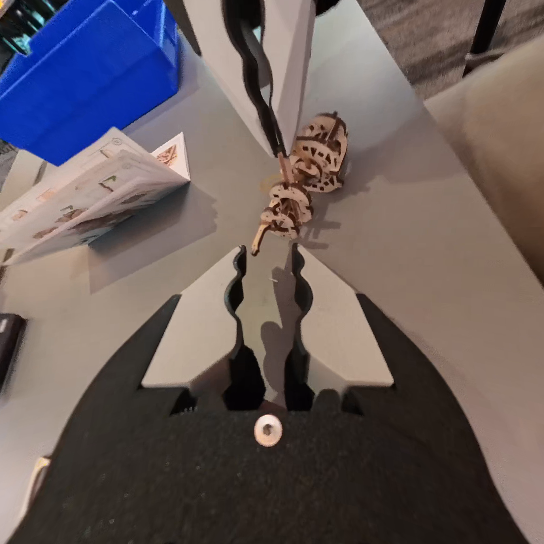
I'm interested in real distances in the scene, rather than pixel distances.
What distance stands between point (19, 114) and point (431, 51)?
1419 millimetres

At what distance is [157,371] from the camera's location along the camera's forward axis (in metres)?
0.065

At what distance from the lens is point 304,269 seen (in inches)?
4.36

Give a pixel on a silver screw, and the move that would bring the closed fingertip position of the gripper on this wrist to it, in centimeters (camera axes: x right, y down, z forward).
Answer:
(267,430), offset (-0.1, 5.1, -10.0)

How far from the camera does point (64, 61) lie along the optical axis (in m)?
0.278

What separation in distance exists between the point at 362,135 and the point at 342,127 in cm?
5.0

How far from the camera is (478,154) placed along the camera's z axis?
0.663 ft

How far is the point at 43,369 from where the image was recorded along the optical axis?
23.9cm

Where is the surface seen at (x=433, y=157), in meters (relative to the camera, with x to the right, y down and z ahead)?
(0.108, -0.077, 0.153)

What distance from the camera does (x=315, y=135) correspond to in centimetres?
14.9

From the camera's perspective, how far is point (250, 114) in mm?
129

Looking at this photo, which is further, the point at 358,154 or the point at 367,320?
the point at 358,154

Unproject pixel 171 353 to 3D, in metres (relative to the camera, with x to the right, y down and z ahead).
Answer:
(-0.031, 0.025, 0.071)

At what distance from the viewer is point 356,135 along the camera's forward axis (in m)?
0.184

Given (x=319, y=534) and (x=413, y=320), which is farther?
(x=413, y=320)

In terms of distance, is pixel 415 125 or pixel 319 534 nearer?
pixel 319 534

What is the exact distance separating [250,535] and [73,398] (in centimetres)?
25.6

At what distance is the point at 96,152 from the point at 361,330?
226 mm
